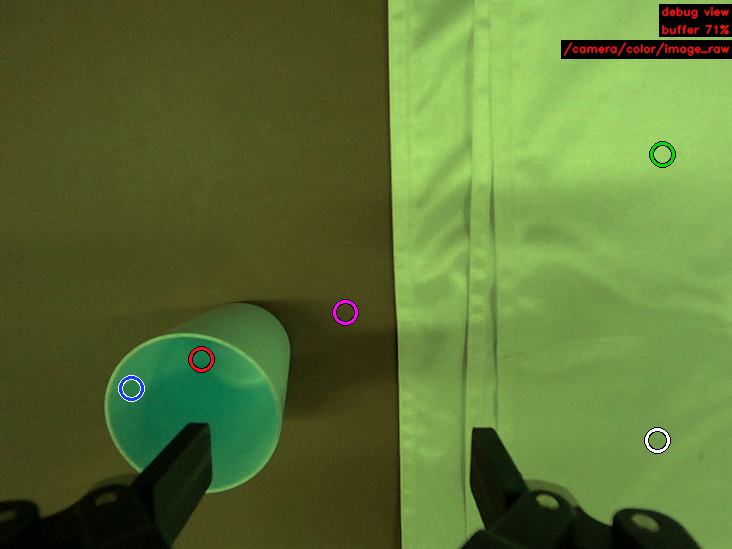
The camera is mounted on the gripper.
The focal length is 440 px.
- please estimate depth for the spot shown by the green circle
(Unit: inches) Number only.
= 9.6
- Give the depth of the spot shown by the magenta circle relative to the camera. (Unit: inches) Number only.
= 10.4
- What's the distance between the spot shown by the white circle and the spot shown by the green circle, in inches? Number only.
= 7.0
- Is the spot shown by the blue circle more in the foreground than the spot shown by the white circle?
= yes
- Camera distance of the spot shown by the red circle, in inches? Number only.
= 10.5
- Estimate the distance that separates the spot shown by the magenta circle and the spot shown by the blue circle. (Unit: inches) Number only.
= 4.6
